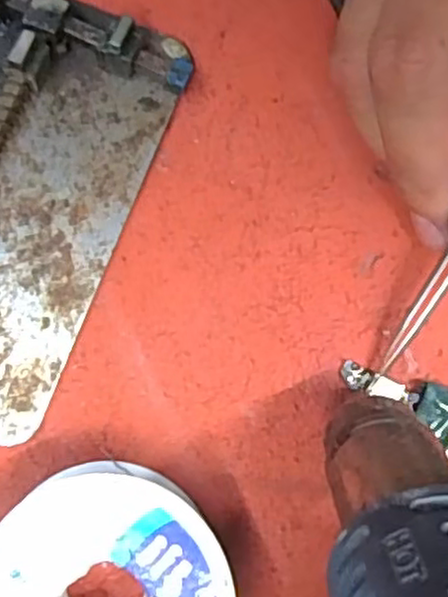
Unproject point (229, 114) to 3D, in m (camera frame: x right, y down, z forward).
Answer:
(0.001, -0.052, 0.195)

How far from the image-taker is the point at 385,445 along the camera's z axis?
14.9cm

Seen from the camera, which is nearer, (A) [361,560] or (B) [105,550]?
(A) [361,560]

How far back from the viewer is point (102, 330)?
0.183 meters

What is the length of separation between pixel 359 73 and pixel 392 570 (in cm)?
10.8

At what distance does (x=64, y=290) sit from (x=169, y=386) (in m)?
0.037

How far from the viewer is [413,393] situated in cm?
19.1

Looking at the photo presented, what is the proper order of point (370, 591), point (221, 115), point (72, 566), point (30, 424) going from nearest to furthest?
1. point (370, 591)
2. point (72, 566)
3. point (30, 424)
4. point (221, 115)

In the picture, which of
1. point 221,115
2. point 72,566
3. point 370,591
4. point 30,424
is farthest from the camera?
point 221,115

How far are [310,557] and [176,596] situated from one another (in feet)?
0.145

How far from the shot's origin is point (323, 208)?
19.6cm

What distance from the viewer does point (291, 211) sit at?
195mm

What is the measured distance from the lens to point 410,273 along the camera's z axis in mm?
196

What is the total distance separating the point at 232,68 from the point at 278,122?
0.80 inches

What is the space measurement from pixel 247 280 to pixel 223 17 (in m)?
0.076

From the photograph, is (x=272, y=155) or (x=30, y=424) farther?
(x=272, y=155)

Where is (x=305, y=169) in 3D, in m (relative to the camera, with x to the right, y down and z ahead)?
(0.022, -0.036, 0.196)

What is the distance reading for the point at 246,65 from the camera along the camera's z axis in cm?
19.8

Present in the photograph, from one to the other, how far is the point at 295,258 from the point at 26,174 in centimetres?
7.6

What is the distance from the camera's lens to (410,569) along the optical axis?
0.114 meters

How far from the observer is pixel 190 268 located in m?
0.188

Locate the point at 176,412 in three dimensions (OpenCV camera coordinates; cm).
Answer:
(-1.3, 2.9, 18.4)

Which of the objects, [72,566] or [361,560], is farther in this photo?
[72,566]
